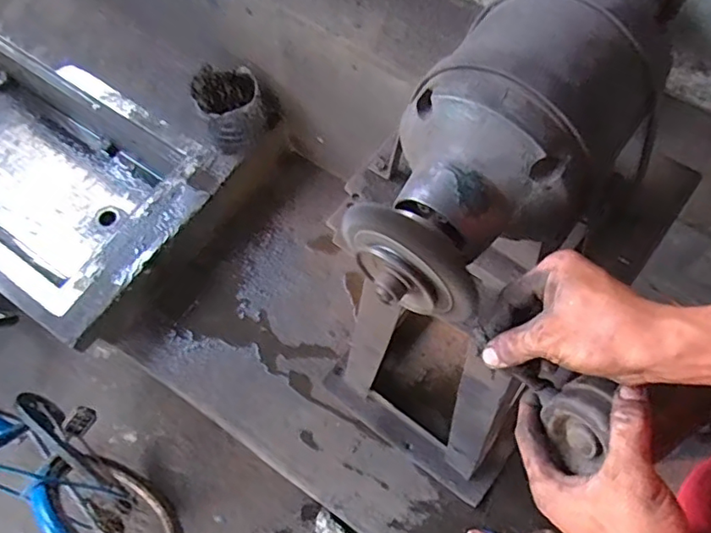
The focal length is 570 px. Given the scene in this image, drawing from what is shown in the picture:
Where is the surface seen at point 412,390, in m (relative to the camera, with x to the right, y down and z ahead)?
(0.131, 0.284, 1.305)

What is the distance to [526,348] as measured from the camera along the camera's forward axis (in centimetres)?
38.2

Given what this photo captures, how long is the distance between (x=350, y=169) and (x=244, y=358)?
567 mm

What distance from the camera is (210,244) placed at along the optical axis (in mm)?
1482

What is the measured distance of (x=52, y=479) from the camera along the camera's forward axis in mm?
1729

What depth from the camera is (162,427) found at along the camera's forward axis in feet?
7.039

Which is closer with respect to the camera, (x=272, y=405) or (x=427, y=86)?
(x=427, y=86)

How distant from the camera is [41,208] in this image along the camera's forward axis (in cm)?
173.0

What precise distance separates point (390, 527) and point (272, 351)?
480 mm

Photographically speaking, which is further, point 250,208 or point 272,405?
point 250,208

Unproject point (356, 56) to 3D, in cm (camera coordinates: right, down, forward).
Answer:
(0.2, -40.5, 109.8)

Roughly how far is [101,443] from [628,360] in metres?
2.174

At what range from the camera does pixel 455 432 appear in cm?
104.8

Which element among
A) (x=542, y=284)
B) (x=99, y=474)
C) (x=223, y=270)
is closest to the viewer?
(x=542, y=284)

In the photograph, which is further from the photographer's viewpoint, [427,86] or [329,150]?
[329,150]

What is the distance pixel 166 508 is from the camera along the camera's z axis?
2026 mm

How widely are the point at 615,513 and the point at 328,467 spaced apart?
0.987m

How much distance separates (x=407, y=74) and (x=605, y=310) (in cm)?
80.7

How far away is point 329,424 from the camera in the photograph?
1.308 meters

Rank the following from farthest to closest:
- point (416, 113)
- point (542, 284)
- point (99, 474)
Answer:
point (99, 474) → point (416, 113) → point (542, 284)

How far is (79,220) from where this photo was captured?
66.84 inches

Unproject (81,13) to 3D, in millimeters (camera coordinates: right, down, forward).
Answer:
(-821, -758, 1709)

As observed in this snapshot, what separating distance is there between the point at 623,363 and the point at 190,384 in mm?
1190
